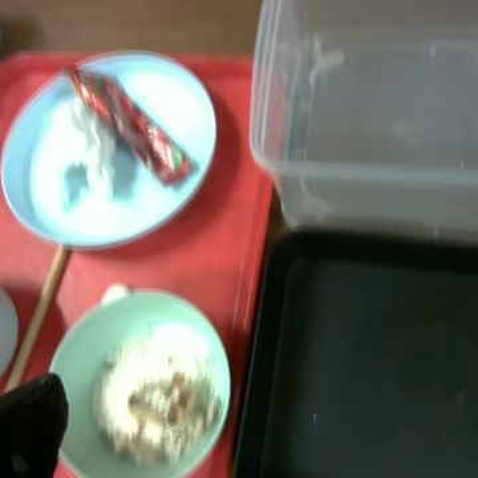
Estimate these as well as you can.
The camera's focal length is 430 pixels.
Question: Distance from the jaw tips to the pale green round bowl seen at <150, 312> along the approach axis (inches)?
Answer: 6.9in.

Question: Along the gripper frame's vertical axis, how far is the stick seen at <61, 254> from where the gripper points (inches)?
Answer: 3.4in down.

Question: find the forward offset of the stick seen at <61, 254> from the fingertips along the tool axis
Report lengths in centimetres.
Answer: 23.9cm.

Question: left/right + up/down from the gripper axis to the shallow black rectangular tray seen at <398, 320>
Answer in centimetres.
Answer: 8.7cm right, then 10.5cm down.

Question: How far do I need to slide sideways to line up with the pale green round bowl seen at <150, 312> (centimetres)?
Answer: 8.4cm left.

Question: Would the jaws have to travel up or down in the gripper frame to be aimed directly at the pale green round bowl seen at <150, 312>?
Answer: Down.

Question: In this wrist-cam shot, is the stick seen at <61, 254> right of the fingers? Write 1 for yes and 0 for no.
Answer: 0

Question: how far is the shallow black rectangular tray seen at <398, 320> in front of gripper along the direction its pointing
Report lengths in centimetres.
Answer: 17.8cm.

